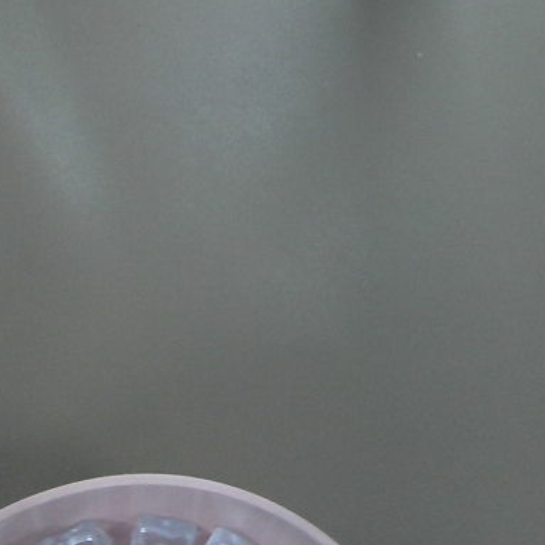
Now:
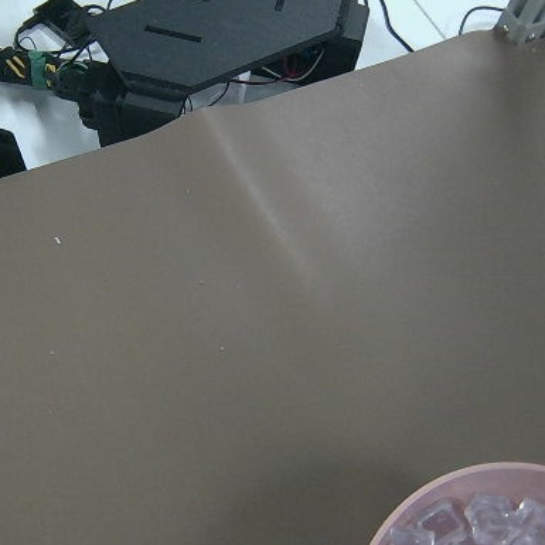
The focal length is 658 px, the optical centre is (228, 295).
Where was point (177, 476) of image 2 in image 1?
out of view
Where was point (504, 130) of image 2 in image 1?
[352, 17]
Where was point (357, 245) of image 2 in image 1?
[113, 144]
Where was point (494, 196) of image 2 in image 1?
[321, 98]
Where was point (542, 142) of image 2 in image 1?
[400, 36]
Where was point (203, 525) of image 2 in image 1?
out of view
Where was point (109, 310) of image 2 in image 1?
out of view
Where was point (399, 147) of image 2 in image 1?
[204, 22]
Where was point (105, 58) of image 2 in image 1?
out of view
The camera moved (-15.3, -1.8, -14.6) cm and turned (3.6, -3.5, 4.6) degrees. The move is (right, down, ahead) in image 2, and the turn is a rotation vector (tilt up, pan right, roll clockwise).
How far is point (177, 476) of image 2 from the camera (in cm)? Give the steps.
In image 1: out of view, so can't triangulate
Depth ≈ 44.4 cm
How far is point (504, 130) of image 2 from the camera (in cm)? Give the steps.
In image 1: (352, 17)
Lens distortion: small
Without the rotation = (352, 17) rotated by (-3.6, 3.5, -4.6) degrees = (370, 51)
Parallax in x = 370 − 504 = -134 px
Pixels from centre = 370 − 228 = 142 px
Depth = (focal length × move right − pixels from centre × move ahead) / parallax = (658 × (-15.3) − 142 × (-14.6)) / (-134) = (-10067.4 − (-2073.2)) / (-134) = -7994.2 / (-134) = 59.7 cm
